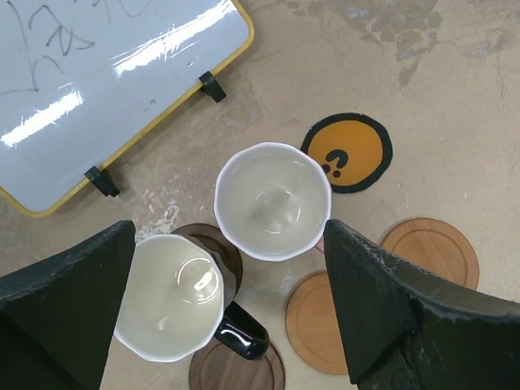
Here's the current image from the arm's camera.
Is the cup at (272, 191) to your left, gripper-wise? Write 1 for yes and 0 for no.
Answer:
0
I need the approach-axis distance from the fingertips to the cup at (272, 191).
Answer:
143 mm
